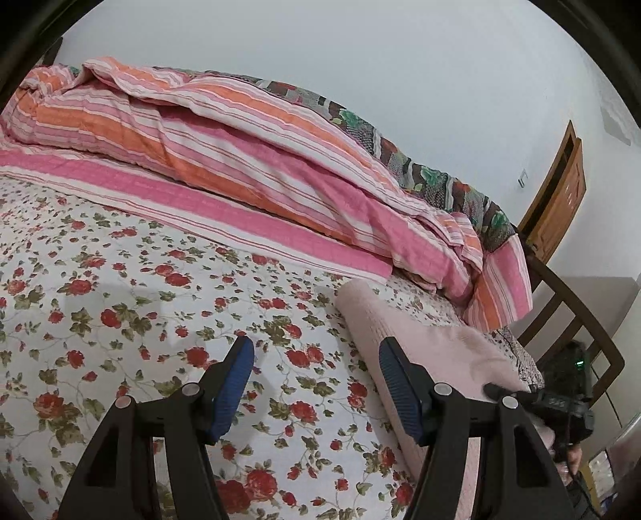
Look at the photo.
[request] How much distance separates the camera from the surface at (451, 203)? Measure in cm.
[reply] ~60.1 cm.
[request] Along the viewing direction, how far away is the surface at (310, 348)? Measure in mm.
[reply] ~240 mm.
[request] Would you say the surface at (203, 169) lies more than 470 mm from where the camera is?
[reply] Nope.
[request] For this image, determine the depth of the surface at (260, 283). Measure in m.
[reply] ~0.292 m.
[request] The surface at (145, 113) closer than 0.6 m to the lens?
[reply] Yep.
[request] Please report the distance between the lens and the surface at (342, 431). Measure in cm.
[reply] ~16.5 cm.
